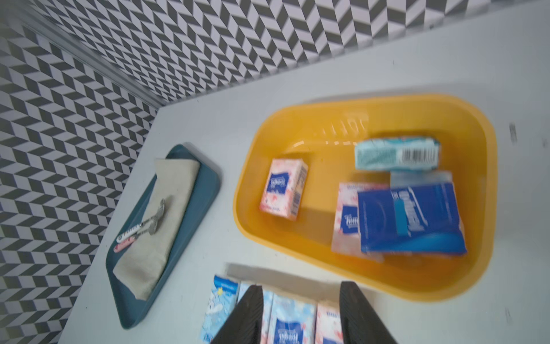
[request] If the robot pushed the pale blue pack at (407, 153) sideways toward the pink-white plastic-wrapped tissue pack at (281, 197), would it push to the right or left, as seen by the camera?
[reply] Left.
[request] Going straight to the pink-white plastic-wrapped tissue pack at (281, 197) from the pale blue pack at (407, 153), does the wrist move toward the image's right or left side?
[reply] Left.
